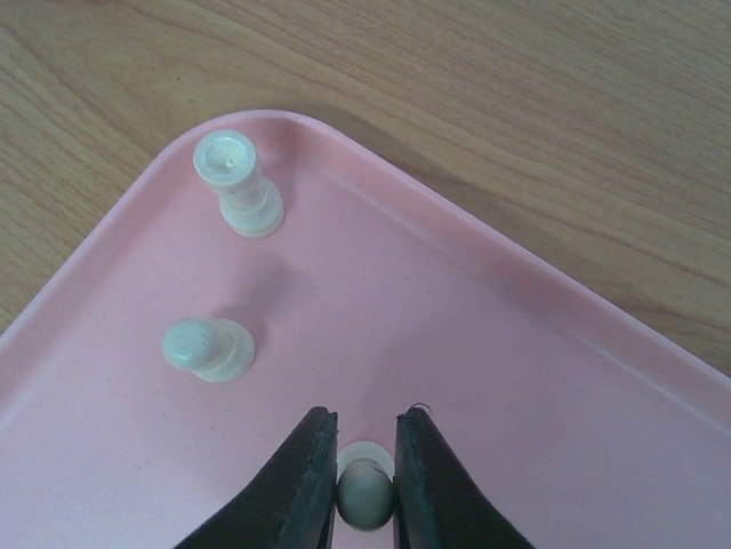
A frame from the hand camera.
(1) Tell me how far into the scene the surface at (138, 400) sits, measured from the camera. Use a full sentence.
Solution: The distance between the lens and the surface at (138, 400) is 0.113 m.
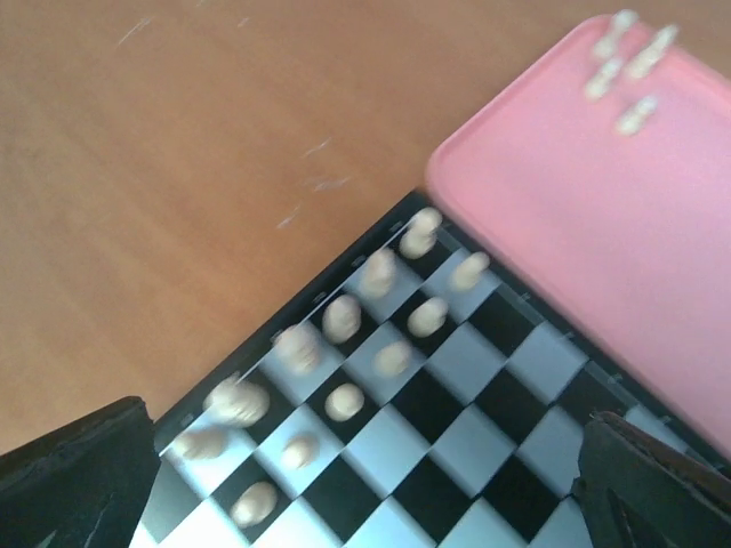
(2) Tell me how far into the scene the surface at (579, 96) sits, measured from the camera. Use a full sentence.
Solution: The distance between the lens and the surface at (579, 96) is 0.327 m.
